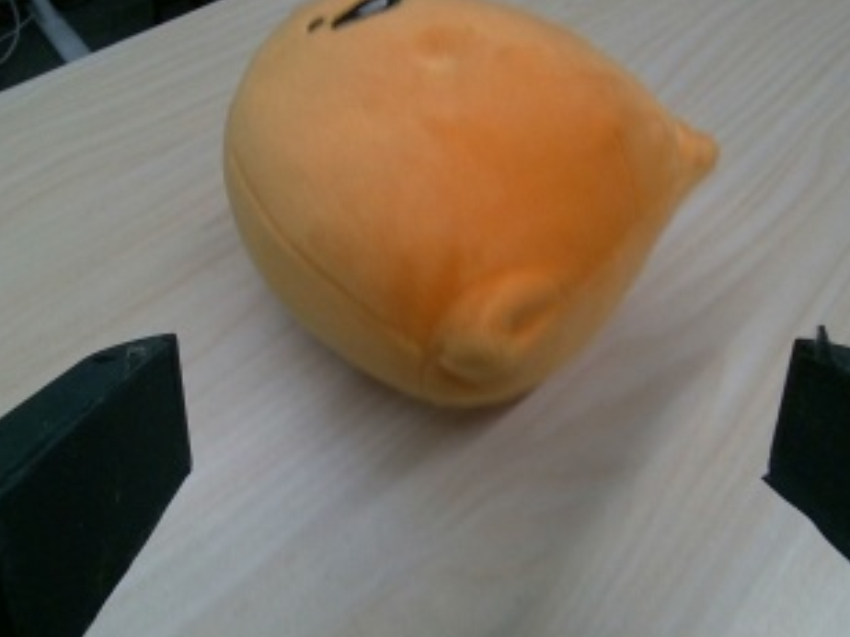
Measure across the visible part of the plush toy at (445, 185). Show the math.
Real span: about 12.4 cm
Endpoints: (258, 55), (615, 305)
Span in the image = sqrt((615 - 258)^2 + (305 - 55)^2) = 436 px
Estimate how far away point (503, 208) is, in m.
0.140
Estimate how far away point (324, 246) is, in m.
0.146
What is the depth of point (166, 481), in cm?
8.0
